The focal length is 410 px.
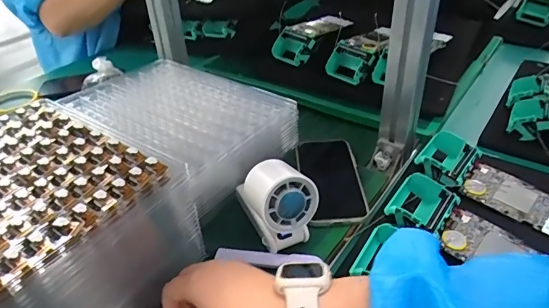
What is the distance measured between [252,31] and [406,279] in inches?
28.79

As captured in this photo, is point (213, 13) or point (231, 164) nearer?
point (231, 164)

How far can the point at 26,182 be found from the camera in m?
0.346

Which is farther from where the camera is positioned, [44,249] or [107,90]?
[107,90]

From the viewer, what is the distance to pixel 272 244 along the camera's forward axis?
0.436 meters

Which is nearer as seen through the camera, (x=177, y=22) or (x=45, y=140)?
(x=45, y=140)

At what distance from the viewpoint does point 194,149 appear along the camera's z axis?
1.673 feet

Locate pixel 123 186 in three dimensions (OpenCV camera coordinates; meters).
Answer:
(-0.124, 0.026, 0.337)

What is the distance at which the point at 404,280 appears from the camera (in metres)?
0.271

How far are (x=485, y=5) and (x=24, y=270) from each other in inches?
33.08

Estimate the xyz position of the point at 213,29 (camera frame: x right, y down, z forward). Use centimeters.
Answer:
(-13.5, -27.6, 91.6)

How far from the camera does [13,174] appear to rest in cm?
35.6

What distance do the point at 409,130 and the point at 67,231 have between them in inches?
16.40

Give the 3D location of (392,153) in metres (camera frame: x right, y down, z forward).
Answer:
(0.161, 0.000, 0.564)

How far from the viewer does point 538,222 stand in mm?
471

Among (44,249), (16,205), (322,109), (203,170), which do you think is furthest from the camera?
(322,109)

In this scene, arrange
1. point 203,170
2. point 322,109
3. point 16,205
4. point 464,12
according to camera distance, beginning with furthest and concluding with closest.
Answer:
point 464,12, point 322,109, point 203,170, point 16,205

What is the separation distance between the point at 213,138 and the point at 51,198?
22.9 cm

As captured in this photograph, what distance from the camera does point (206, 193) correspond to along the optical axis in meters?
0.491

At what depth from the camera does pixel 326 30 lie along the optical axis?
31.38 inches

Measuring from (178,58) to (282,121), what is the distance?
301 millimetres

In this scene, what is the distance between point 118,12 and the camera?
0.975 m

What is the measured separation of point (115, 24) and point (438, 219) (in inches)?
34.07
